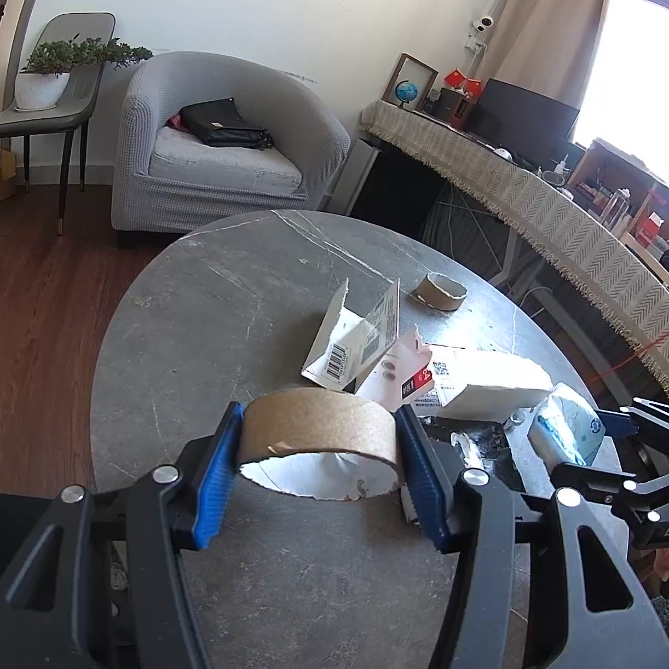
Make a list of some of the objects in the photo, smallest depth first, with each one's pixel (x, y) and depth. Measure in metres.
- torn white cardboard box: [473, 385]; 0.160 m
- torn white cardboard box: [388, 369]; 0.210 m
- gray chair: [166, 180]; 0.814 m
- black leather bag: [218, 123]; 0.974 m
- black monitor: [535, 127]; 1.057 m
- blue globe: [406, 91]; 1.320 m

